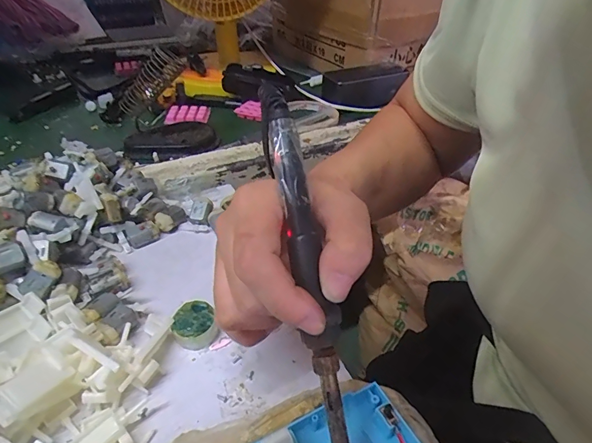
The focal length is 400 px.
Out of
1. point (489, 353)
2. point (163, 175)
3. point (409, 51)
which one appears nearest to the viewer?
point (489, 353)

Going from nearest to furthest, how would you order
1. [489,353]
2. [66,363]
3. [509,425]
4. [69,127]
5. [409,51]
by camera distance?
[66,363], [509,425], [489,353], [69,127], [409,51]

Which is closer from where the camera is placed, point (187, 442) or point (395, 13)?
point (187, 442)

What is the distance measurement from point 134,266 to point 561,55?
0.338 meters

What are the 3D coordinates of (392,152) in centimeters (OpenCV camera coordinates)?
(8.2, -5.9, 34.0)

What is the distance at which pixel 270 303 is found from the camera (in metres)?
0.172

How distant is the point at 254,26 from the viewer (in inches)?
33.39

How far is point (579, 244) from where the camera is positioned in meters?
0.185

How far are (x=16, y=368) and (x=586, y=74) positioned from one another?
34.3cm

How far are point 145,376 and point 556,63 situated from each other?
295 millimetres

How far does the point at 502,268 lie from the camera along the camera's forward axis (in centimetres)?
22.3

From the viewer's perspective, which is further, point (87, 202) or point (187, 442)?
point (87, 202)

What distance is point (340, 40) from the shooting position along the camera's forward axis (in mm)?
648

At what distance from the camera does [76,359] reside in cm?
25.2

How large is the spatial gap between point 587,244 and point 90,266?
1.137 feet

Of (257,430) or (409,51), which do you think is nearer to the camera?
(257,430)

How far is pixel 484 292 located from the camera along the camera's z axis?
0.785 feet

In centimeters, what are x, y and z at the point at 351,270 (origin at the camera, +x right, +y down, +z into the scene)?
(2.6, 2.3, 18.7)

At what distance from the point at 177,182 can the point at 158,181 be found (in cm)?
2.1

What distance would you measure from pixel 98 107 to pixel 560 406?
651mm

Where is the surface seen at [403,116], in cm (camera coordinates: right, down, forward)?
(10.3, -10.1, 38.3)

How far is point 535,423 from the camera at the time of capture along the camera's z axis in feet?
0.887

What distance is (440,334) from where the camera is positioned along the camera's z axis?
0.362 metres
